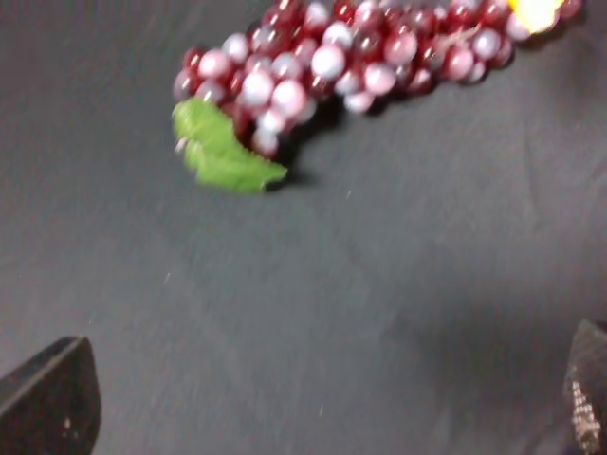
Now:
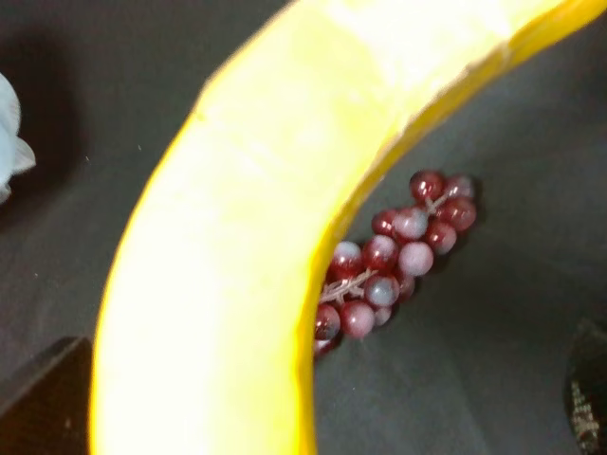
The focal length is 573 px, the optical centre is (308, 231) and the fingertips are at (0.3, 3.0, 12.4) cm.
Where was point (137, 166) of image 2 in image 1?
out of view
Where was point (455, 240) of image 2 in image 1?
[555, 22]
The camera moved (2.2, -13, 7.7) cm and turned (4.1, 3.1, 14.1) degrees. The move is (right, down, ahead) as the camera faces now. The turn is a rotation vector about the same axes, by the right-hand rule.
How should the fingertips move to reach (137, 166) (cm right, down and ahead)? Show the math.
Same point in image 1: out of view, so can't triangulate
Estimated depth ≈ 32.1 cm
Right of the camera = (x − centre x) × depth ÷ focal length = (137 − 308) × 32.1 ÷ 573 = -9.6 cm
Down from the camera = (y − centre y) × depth ÷ focal length = (166 − 231) × 32.1 ÷ 573 = -3.6 cm
From the fingertips = (right, down, depth) − fingertips = (-9.6, -3.6, 32.1) − (0.3, 3.0, 12.4) = (-9.9, -6.6, 19.7) cm
Would the fingertips close on that exact spot? no
